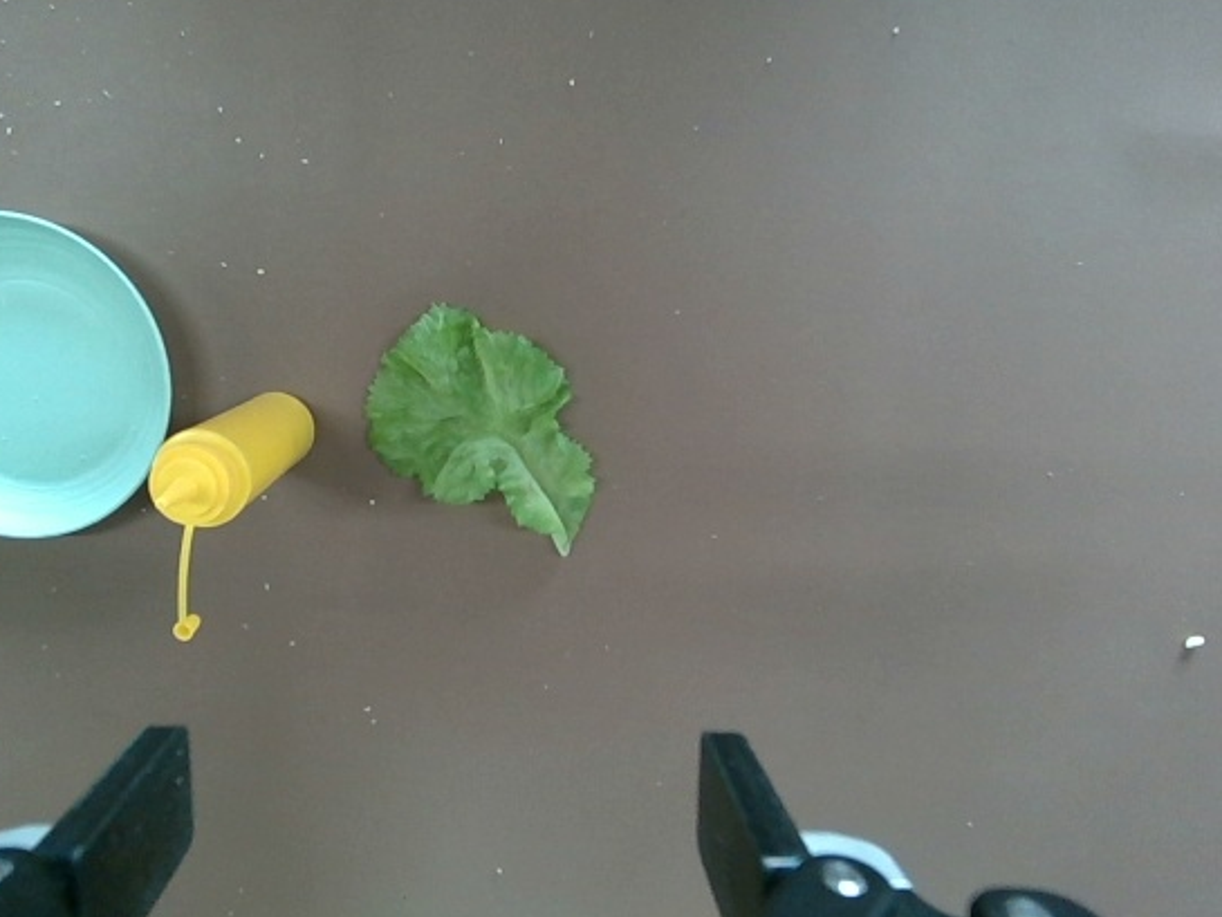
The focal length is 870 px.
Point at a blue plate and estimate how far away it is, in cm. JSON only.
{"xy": [7, 371], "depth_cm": 53.8}
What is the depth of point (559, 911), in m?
0.615
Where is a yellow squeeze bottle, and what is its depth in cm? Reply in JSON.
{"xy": [218, 465], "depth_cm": 39.7}
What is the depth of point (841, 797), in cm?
59.1
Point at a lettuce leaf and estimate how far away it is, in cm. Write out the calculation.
Pixel: (467, 400)
Edges: (379, 372), (591, 468)
Size in pixels = √((591 - 379)² + (468 - 372)²) = 233 px
Actual size ≈ 14.4 cm
Distance from the camera = focal length · actual size / size in pixels = 870 · 14.4 / 233 = 53.8 cm
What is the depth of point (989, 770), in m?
0.585
